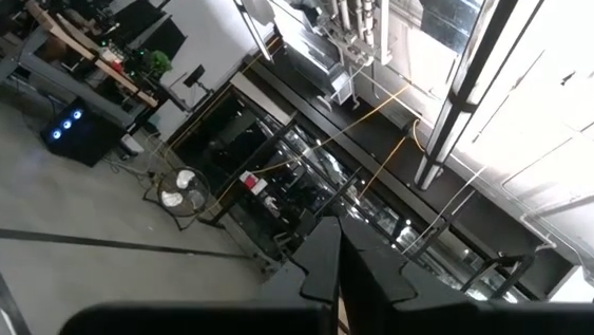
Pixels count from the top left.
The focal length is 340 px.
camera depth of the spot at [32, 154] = 313.7 cm
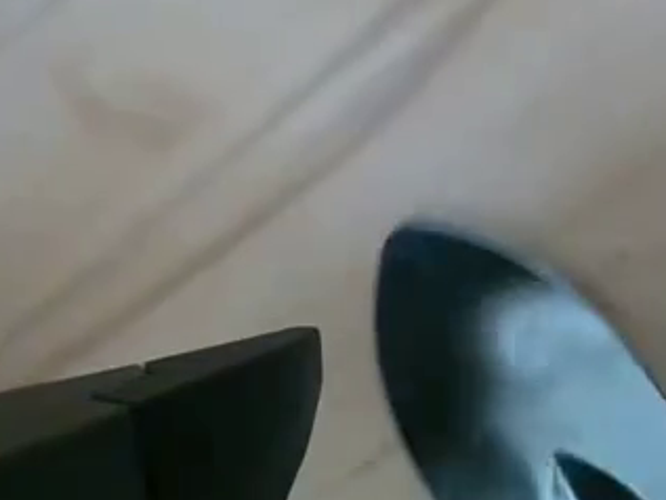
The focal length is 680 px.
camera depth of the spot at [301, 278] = 12.7 cm
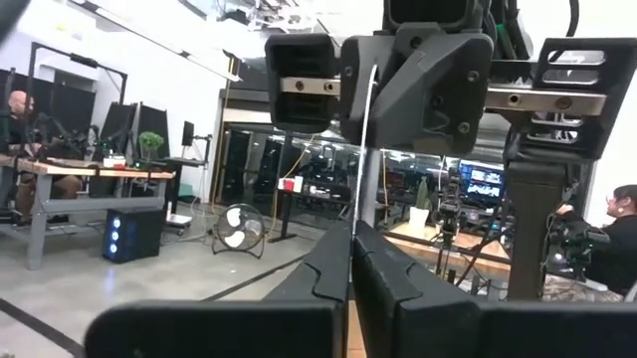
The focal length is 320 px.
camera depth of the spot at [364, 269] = 8.0 cm
